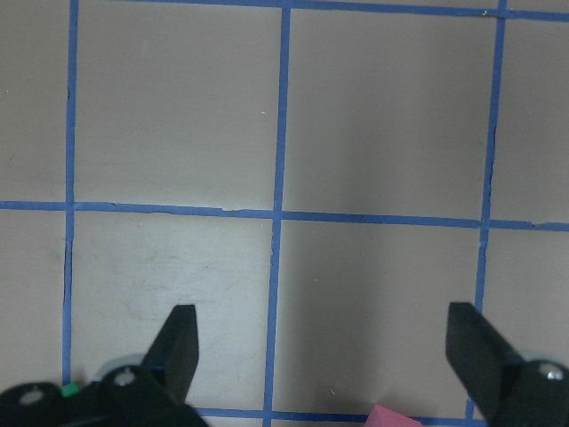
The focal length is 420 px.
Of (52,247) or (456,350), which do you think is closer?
(456,350)

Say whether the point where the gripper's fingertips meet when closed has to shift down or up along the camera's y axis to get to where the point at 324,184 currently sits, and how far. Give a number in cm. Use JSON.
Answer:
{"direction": "up", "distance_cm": 7.0}

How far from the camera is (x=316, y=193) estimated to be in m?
0.48

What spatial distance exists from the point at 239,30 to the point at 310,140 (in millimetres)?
147

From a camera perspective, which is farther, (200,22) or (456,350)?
(200,22)

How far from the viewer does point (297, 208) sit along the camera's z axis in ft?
1.57

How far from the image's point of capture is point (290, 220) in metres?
0.48

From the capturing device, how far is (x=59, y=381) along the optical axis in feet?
1.62

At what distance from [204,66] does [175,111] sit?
60mm

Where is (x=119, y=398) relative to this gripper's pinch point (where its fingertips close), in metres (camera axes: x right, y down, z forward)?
(-0.049, 0.002, -0.068)

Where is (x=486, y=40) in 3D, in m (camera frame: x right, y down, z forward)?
(0.220, -0.193, 0.468)

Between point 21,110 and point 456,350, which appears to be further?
point 21,110

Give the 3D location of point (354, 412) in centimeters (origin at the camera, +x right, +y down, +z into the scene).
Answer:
(7.4, 23.9, 49.4)

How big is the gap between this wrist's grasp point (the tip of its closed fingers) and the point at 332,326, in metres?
0.34

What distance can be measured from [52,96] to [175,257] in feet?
0.76

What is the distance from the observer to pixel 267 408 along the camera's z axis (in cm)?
49.4

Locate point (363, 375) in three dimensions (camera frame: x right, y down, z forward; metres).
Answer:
(0.084, 0.194, 0.492)

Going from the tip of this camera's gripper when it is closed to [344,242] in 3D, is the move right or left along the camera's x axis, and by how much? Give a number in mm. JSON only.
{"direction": "right", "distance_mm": 50}

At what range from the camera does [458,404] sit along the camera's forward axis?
49.3 centimetres

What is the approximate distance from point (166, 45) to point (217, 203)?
186 millimetres

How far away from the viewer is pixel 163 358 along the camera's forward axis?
0.11 m

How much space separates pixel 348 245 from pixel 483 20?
0.973ft

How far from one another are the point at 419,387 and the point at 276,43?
0.43 metres

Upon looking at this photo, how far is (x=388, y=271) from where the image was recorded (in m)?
0.48

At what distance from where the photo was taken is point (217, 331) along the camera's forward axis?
0.49 m
